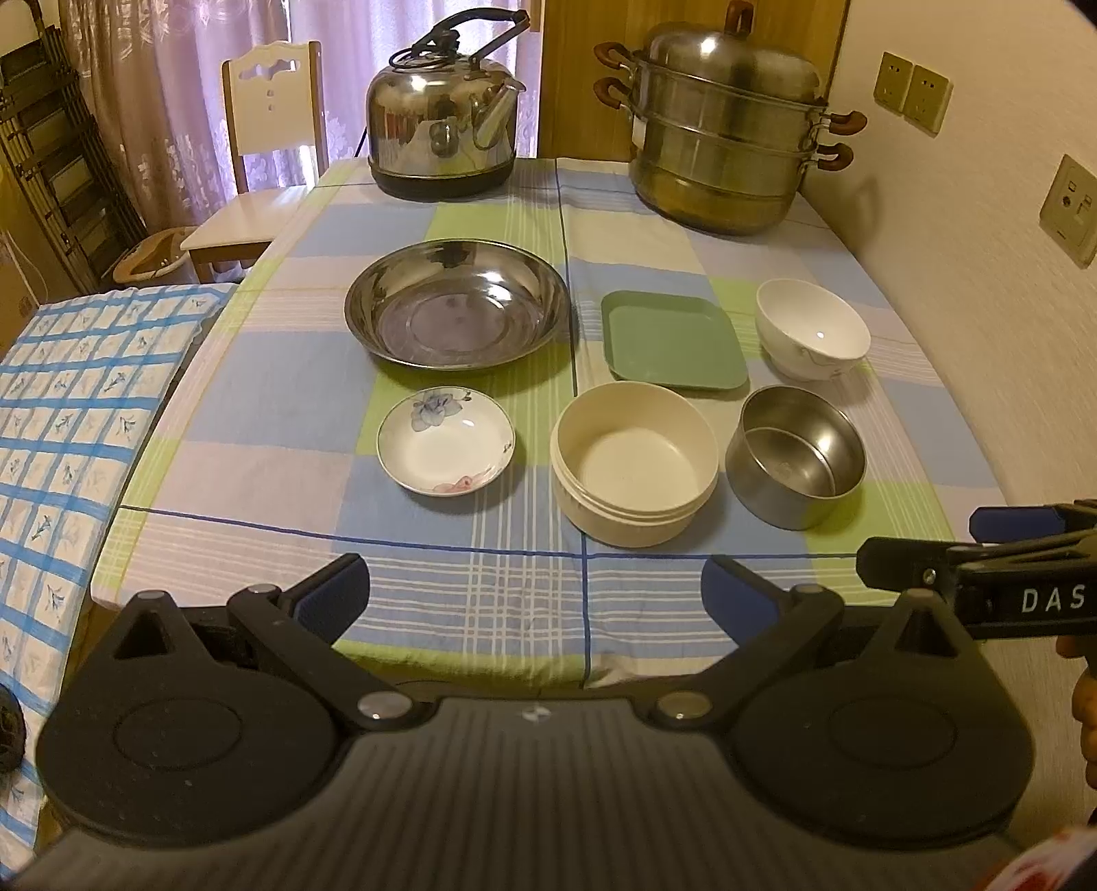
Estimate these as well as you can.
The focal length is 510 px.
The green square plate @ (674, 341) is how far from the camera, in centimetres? It's about 47.6 cm away.
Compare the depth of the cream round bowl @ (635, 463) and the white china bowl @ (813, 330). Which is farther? The white china bowl is deeper.
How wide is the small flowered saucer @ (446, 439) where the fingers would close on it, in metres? Best guess: 0.105 m.
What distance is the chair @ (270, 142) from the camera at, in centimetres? Somewhere near 135.5 cm.
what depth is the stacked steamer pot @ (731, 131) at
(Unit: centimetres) That's 51.5 cm.
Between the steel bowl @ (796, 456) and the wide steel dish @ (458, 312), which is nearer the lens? The steel bowl is the nearer one.
